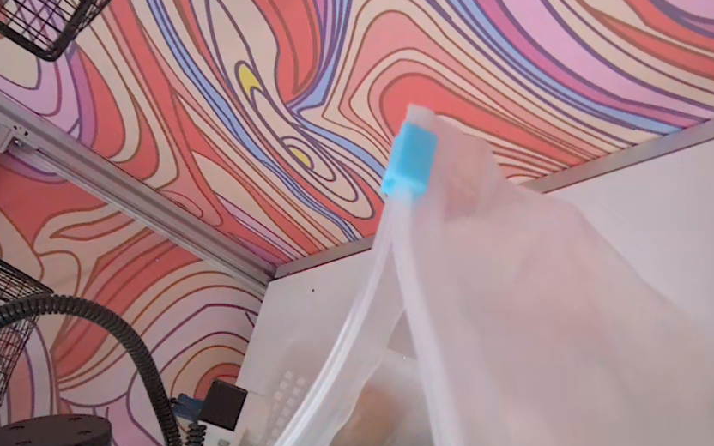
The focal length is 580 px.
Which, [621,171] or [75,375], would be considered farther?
[75,375]

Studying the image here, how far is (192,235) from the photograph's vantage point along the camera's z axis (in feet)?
2.947

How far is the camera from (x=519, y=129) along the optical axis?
570mm

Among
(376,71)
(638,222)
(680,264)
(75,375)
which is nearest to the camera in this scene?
(680,264)

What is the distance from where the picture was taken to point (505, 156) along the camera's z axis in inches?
23.66

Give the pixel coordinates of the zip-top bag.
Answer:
(597,371)

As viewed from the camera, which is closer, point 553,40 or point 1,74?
point 553,40

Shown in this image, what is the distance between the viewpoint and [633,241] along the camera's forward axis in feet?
1.506

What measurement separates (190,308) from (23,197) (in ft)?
0.778

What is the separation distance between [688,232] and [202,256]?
68.7 cm

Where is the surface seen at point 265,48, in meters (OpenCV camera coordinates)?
(-0.081, -0.154, 0.609)

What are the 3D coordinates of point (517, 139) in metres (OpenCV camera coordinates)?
(0.166, -0.078, 0.581)

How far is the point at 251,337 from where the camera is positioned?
94.1cm

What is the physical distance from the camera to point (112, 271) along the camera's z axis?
838 mm

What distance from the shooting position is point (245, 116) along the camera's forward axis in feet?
2.284

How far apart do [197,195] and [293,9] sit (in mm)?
367

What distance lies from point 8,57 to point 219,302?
37.6 centimetres

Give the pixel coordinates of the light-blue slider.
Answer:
(410,161)

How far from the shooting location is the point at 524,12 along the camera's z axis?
47.8 cm
